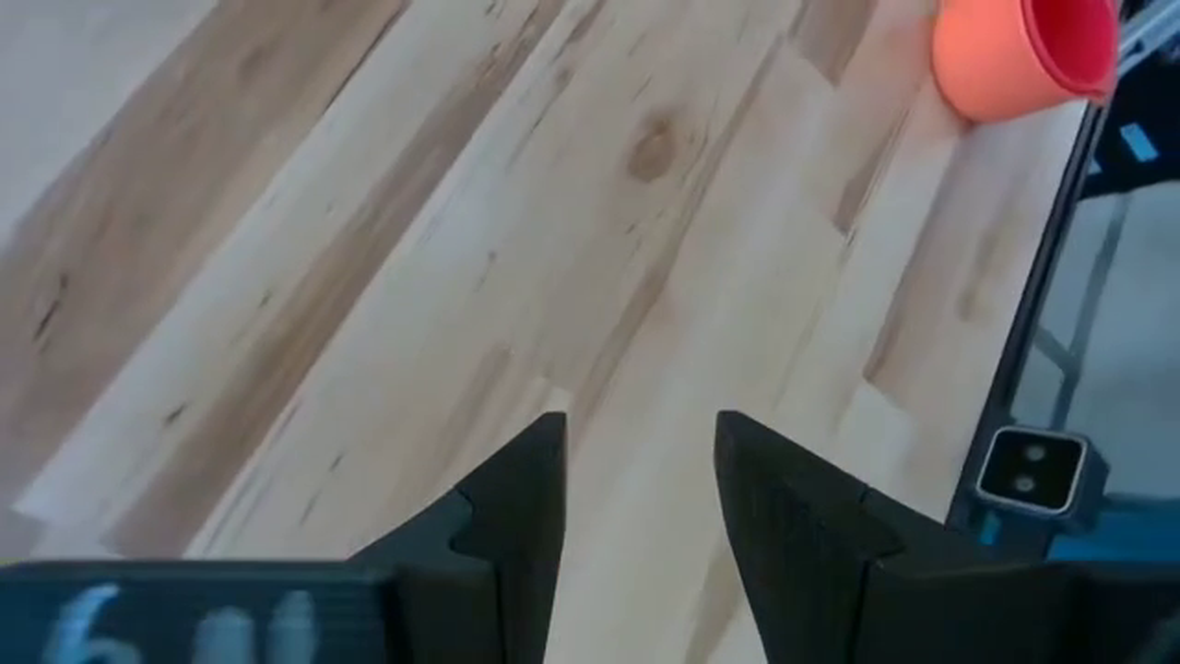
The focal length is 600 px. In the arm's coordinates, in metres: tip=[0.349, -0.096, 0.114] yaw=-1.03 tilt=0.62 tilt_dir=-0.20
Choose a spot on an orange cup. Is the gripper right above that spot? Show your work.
Orange cup: at (1026, 52)
Spot straight below the gripper: (476, 418)
Offset right in the image ≈ 0.263 m
Offset up in the image ≈ 0.179 m
Image right, in the arm's axes = (cos(yaw), sin(yaw)) = (cos(-1.03), sin(-1.03)) = (0.515, -0.857)
Image up, in the arm's axes = (-sin(yaw), cos(yaw)) = (0.857, 0.515)
Move = offset right · image right + offset up · image up = 0.263 · (0.515, -0.857) + 0.179 · (0.857, 0.515) = (0.289, -0.133) m
Target = tip + move = (0.349, -0.096) + (0.289, -0.133) = (0.638, -0.229) m
Distance to move = √(0.289² + (-0.133)²) = 0.318 m
Lined up (within 0.02 m)? 0.318 ≥ 0.02, so no
